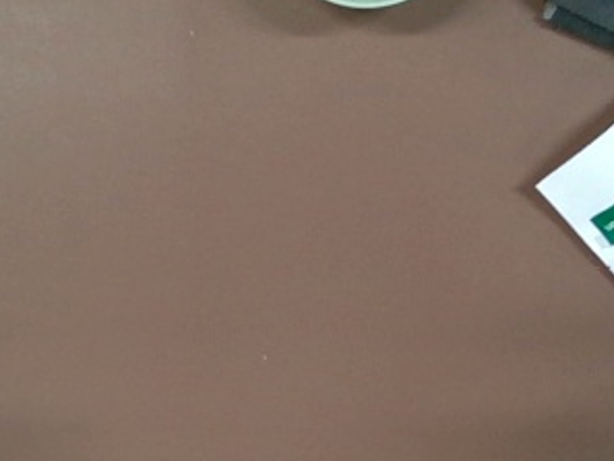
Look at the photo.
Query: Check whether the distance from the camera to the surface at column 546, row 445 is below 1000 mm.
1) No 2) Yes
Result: 2)
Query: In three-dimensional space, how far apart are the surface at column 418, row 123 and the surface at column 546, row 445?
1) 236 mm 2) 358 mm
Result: 1)
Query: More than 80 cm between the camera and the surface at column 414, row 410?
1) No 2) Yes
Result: 1)
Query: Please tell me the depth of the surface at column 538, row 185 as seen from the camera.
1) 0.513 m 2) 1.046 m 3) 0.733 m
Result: 1)
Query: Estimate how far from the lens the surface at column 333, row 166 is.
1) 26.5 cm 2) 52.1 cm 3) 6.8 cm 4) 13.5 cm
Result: 2)
